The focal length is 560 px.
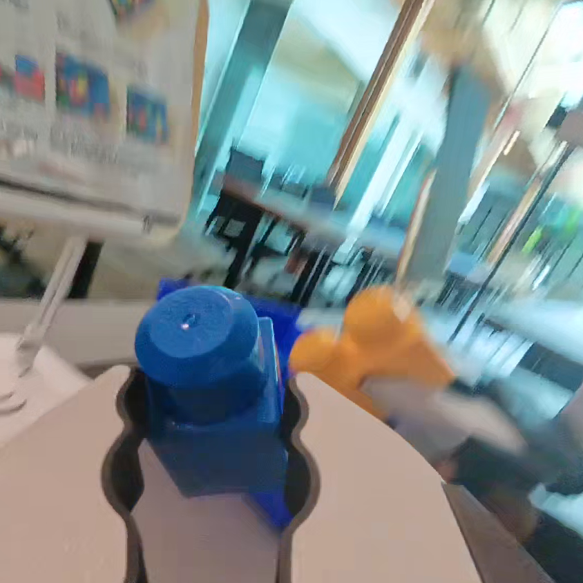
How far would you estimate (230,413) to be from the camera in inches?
4.69

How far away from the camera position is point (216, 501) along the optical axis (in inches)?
16.69

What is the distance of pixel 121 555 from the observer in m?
0.07

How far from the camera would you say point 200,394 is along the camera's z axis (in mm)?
113

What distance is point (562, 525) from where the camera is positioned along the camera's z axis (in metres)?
0.34

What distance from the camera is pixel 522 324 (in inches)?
119.16

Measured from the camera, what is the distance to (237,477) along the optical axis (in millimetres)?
140

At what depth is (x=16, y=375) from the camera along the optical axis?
17.97 inches
